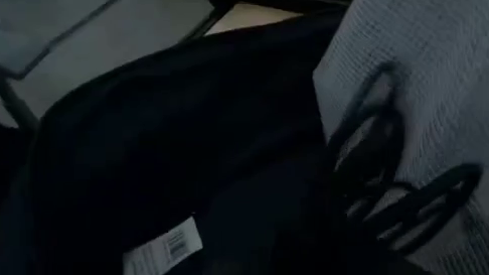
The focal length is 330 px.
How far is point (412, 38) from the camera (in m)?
0.130
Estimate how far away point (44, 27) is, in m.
2.094
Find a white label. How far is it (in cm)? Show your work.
Location: (162, 255)
Opposite edges: (150, 240), (168, 272)
Size in the image = √((168 − 150)² + (272 − 240)²) = 37 px
Real size ≈ 2.3 cm
Depth = focal length × real size ÷ size in the image = 330 × 2.3 ÷ 37 = 20.5 cm
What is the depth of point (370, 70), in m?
0.140
